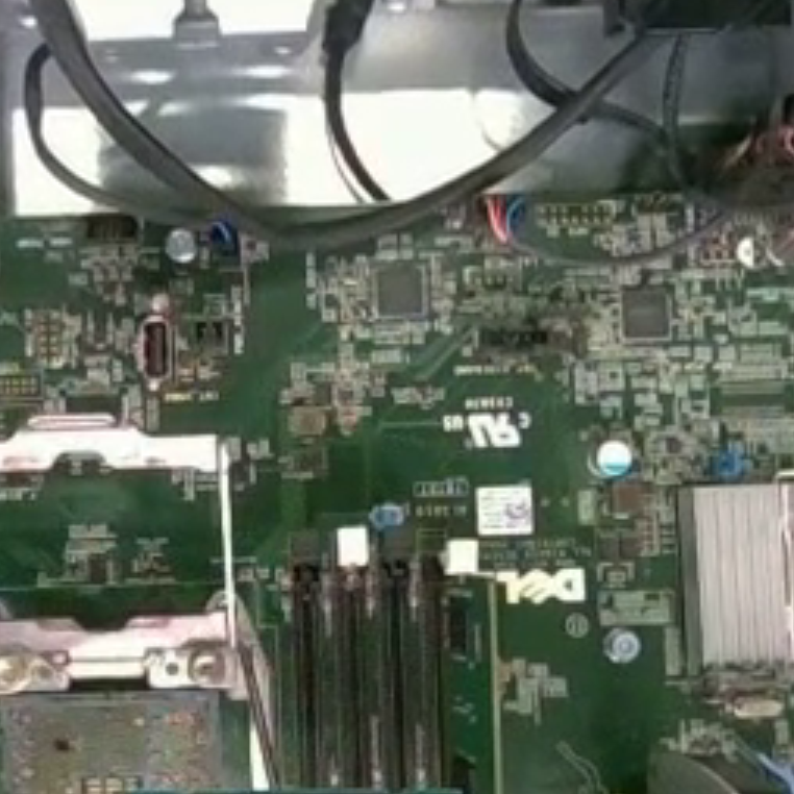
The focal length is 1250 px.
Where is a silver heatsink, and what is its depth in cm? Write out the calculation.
Position in the image: (786, 570)
Endpoints: (781, 479), (791, 663)
Apparent size = √((791 - 781)² + (663 - 479)²) = 184 px
Physical size ≈ 4.2 cm
Depth = focal length · physical size / apparent size = 1250 · 4.2 / 184 = 28.5 cm
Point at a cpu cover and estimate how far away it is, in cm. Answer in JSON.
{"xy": [145, 451], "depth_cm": 24.6}
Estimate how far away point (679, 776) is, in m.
0.251
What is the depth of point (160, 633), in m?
0.287
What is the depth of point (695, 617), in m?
0.283
